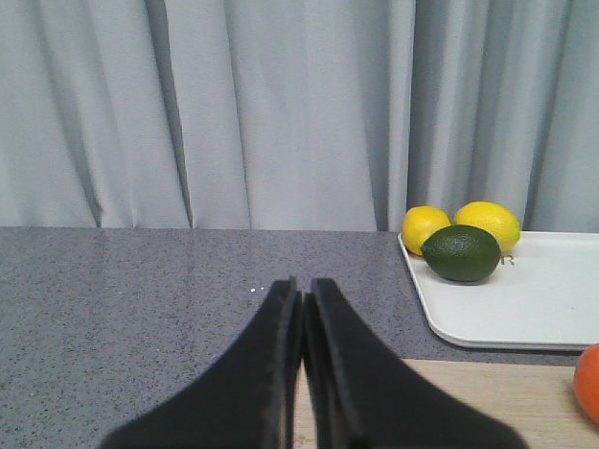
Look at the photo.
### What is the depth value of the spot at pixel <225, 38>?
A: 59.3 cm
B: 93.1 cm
A

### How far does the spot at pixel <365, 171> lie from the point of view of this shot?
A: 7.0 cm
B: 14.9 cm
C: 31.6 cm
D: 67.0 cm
D

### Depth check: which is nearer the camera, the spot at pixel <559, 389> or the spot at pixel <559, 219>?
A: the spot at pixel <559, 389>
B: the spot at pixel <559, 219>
A

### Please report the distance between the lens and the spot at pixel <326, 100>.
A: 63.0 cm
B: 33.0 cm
A

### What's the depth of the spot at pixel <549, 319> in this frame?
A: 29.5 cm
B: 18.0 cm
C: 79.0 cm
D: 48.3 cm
D

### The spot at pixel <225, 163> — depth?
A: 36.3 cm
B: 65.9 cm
B

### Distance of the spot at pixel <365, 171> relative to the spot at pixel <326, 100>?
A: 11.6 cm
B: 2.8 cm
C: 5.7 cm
A

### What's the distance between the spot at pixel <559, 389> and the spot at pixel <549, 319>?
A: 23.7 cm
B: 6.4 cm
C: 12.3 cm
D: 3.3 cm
C

